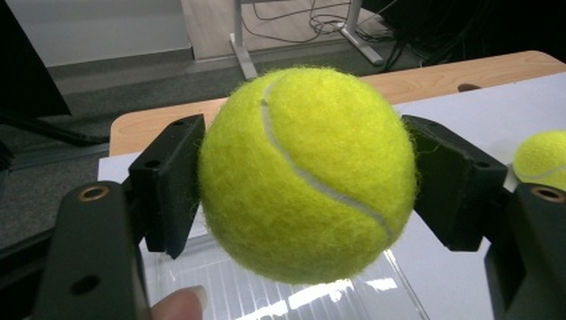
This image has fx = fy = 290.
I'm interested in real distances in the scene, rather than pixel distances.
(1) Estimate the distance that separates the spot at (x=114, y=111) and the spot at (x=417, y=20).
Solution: ~1766 mm
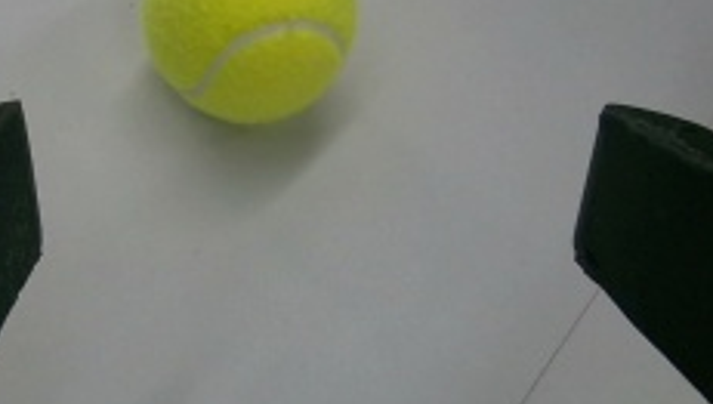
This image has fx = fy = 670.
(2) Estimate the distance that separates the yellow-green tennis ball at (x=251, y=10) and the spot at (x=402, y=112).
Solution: ~85 mm
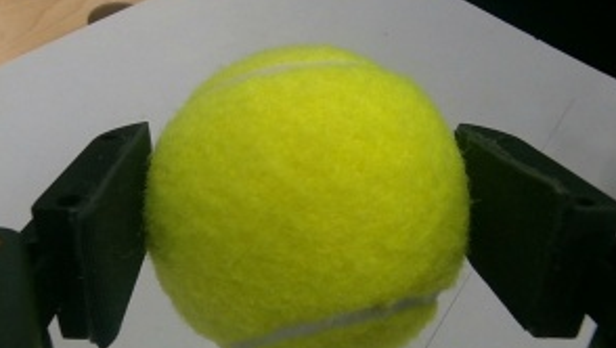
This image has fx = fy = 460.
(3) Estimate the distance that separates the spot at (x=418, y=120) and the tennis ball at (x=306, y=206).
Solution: ~30 mm
